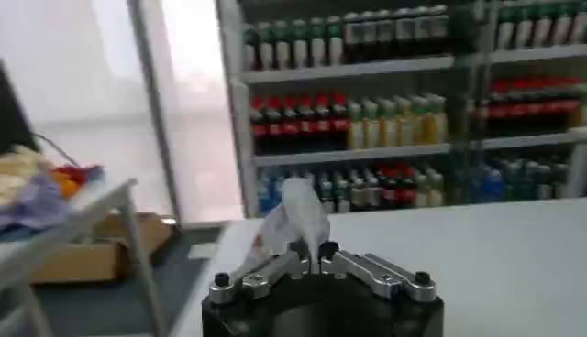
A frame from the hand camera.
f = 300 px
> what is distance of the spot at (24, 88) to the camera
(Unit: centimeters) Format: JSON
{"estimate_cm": 189.0}
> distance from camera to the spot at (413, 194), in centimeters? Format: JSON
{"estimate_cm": 138.0}
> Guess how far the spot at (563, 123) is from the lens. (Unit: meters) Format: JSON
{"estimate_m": 1.321}
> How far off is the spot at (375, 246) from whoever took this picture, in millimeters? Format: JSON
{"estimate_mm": 494}
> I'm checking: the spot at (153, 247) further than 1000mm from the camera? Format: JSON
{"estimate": true}
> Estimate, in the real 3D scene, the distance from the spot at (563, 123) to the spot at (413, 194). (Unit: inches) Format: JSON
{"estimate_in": 28.3}
